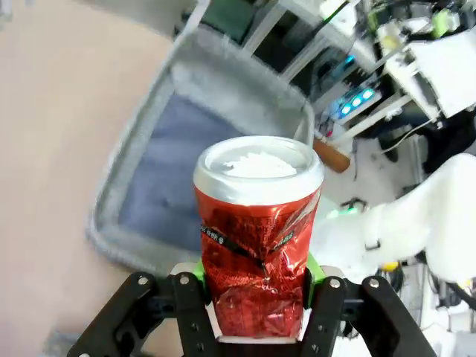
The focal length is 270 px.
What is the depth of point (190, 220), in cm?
33.9
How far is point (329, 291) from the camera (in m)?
0.099
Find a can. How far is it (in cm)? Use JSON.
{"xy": [258, 184], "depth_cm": 9.2}
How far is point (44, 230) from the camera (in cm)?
25.1
